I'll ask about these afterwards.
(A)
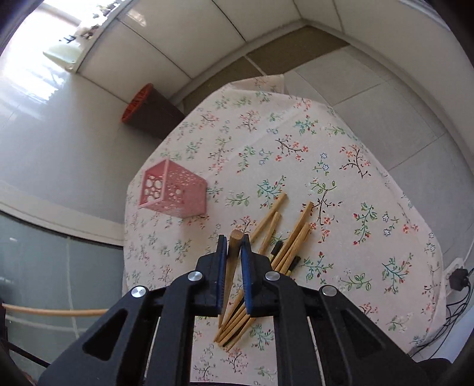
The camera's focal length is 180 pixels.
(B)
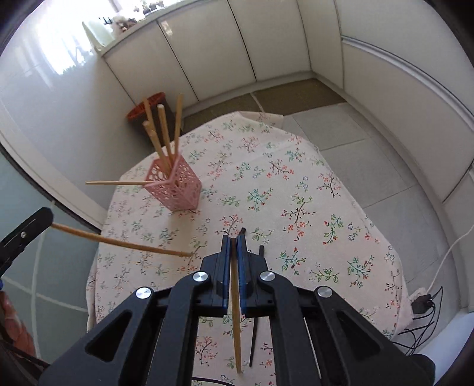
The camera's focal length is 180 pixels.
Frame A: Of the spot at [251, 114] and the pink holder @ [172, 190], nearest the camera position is the pink holder @ [172, 190].
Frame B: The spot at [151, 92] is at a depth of 963 millimetres.
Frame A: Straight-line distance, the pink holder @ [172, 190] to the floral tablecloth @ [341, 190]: 245 millimetres.
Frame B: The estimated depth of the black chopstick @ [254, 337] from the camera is 207 millimetres.
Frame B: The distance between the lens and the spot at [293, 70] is 969 millimetres.
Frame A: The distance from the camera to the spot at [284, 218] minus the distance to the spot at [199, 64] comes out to -619 millimetres.
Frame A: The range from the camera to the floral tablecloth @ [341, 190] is 213 millimetres.
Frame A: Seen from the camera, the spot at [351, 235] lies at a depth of 190 millimetres.
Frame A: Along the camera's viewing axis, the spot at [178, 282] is 74 millimetres out.
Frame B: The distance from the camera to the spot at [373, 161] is 564 millimetres.
